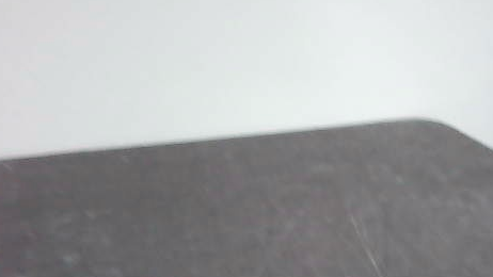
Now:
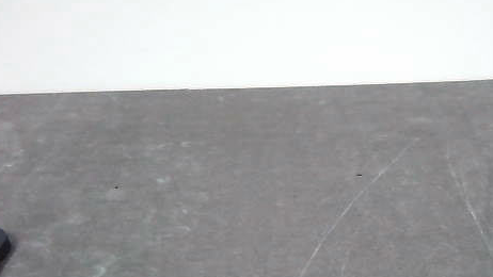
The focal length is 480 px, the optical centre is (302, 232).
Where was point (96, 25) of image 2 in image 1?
out of view
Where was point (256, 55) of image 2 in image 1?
[157, 114]
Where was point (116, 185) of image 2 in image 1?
[21, 270]
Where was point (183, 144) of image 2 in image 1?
[89, 215]
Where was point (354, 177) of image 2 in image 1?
[265, 235]
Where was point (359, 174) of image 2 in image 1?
[269, 231]
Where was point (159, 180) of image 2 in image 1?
[67, 259]
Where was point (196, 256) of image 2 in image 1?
out of view
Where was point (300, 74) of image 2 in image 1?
[203, 128]
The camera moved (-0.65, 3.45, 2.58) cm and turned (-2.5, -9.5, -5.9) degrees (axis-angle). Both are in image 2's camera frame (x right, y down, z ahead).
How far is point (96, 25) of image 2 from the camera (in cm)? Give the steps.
Same point in image 1: out of view, so can't triangulate
Depth by eye: about 62.0 cm
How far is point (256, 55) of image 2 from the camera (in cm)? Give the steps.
Same point in image 1: (157, 114)
Lens distortion: small
Without the rotation = (157, 114) rotated by (2.5, 9.5, 5.9) degrees = (253, 86)
Disparity in y = 86 - 55 = 31 px
Pixels from centre = 86 - 232 = -146 px
Depth = (focal length * move down - pixels from centre * move ahead) / disparity = (480 * 3.45 - (-146) * 2.58) / 31 = (1656 - (-376.68)) / 31 = 2032.68 / 31 = 65.6 cm
